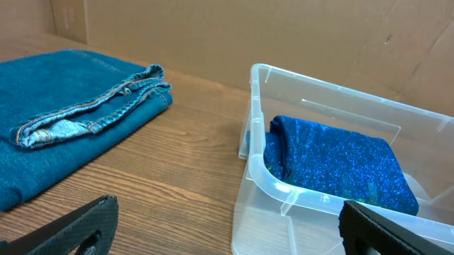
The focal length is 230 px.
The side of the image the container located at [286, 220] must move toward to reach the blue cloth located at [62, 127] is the left.
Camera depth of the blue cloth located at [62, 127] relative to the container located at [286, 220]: farther.
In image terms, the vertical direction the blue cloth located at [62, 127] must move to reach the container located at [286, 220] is down.
